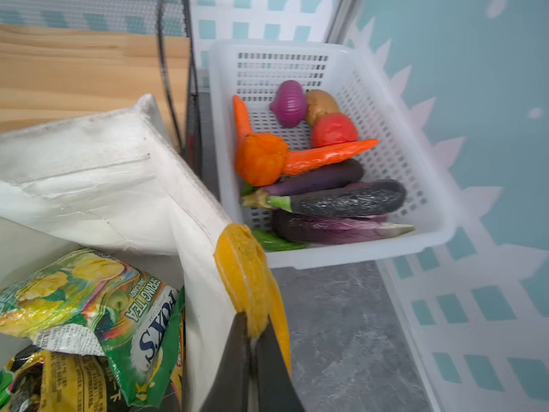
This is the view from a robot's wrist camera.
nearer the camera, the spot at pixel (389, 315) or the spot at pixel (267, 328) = the spot at pixel (267, 328)
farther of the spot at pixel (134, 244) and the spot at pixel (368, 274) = the spot at pixel (368, 274)
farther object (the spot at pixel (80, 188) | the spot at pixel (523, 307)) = the spot at pixel (523, 307)
